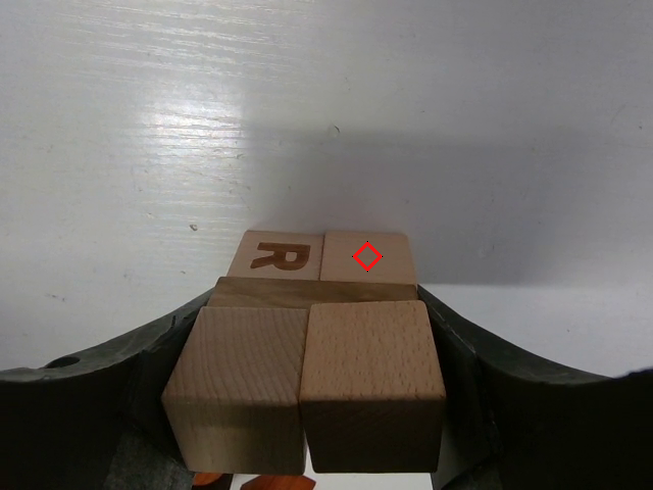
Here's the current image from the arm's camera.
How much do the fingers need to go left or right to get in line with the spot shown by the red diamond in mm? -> 16 mm right
